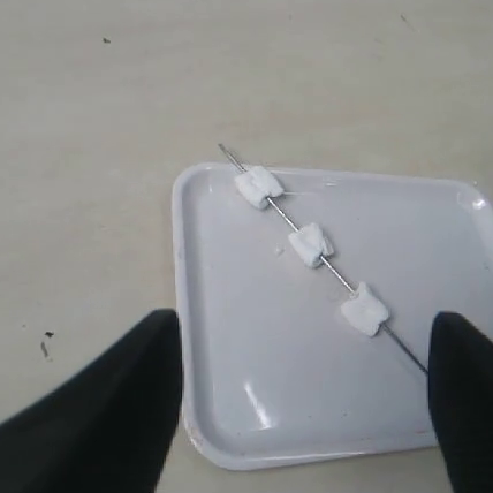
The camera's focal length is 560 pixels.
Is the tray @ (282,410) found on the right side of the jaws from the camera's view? Nope
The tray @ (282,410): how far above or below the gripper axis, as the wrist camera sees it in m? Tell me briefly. Moving 0.151 m down aligns it.
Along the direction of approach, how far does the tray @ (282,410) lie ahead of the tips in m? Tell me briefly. Around 0.156 m to go.
